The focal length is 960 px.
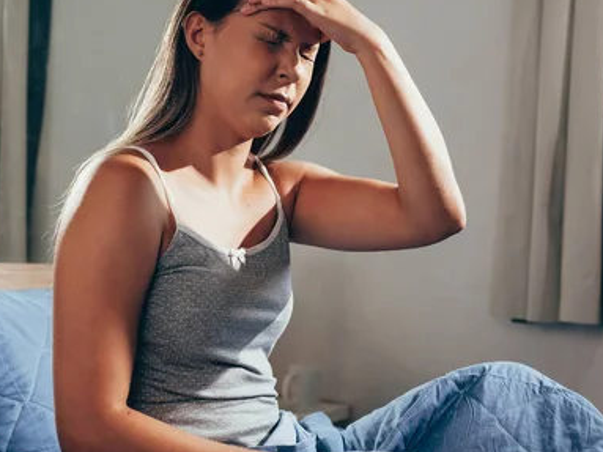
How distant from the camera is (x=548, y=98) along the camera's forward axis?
2.35m

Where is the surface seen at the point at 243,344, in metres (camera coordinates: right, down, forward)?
(-0.07, 0.15, 1.23)

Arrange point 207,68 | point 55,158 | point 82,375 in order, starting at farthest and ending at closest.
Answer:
1. point 55,158
2. point 207,68
3. point 82,375

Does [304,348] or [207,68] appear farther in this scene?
[304,348]

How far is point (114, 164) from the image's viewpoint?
112 centimetres

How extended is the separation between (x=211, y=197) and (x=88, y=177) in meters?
0.19

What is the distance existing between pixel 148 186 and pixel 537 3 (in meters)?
1.58

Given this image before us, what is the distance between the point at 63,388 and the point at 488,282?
5.46ft

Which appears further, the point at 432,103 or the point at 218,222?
the point at 432,103

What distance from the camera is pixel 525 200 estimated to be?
7.89ft

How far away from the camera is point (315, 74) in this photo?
1397 millimetres

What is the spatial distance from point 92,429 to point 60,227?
235mm

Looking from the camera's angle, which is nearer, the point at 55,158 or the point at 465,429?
the point at 465,429

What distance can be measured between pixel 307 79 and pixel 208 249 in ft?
0.89

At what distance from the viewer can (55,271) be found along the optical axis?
1079 millimetres

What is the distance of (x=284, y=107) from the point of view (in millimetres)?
1232

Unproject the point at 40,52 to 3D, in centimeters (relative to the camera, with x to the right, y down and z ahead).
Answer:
(-57, -38, 210)

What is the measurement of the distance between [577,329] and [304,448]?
136cm

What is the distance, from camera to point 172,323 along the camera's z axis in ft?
3.81

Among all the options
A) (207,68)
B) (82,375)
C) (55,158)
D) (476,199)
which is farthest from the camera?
(476,199)

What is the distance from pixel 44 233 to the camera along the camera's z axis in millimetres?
2092

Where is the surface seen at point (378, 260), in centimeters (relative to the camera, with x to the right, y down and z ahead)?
(22, 10, 272)

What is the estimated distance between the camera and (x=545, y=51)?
236 cm
